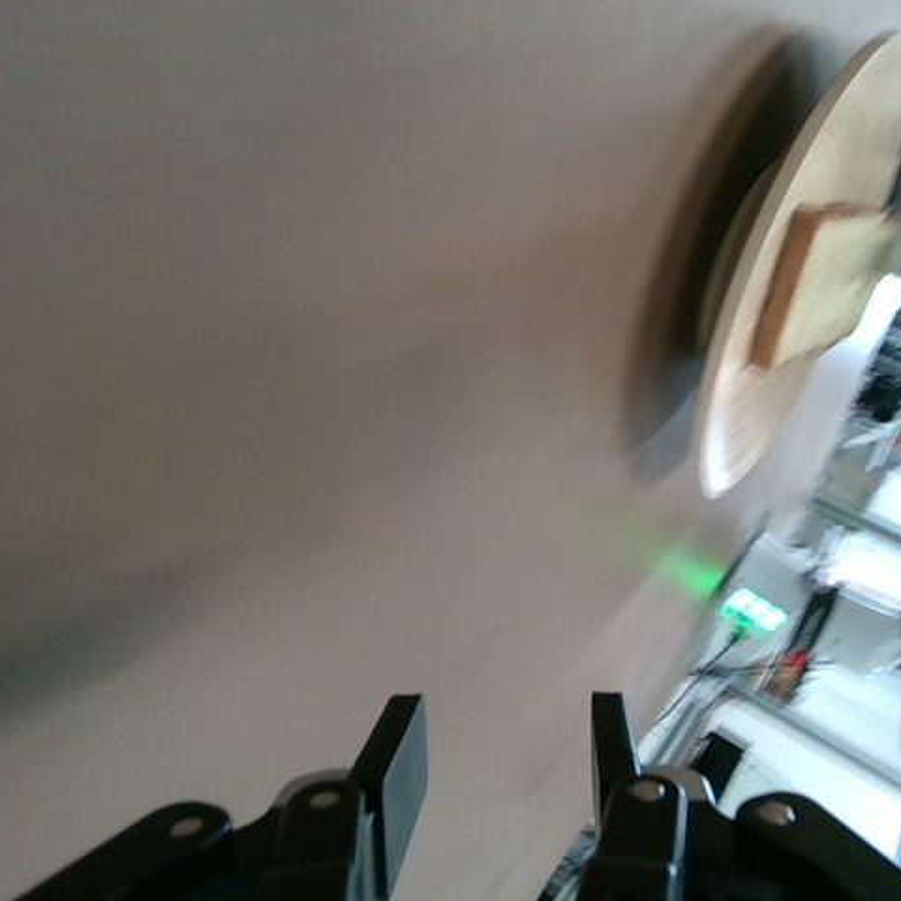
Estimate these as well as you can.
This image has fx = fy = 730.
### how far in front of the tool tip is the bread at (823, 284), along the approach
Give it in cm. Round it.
30 centimeters forward.

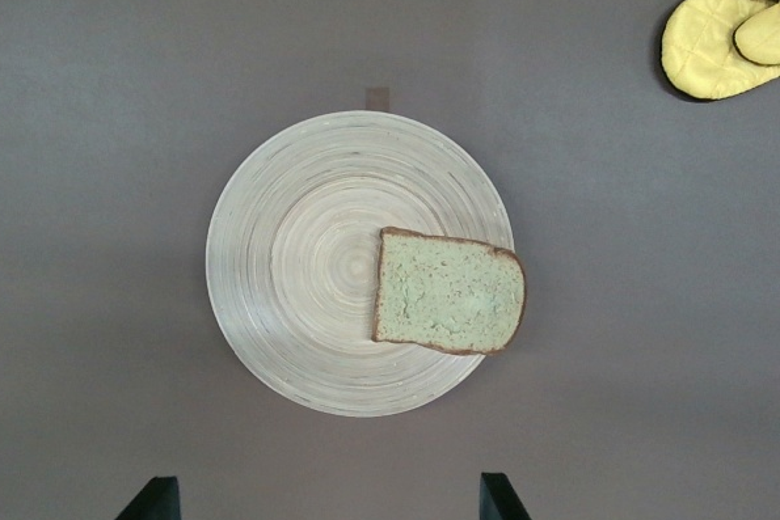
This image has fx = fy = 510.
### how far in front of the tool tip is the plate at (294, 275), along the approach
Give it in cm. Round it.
37 centimeters forward.

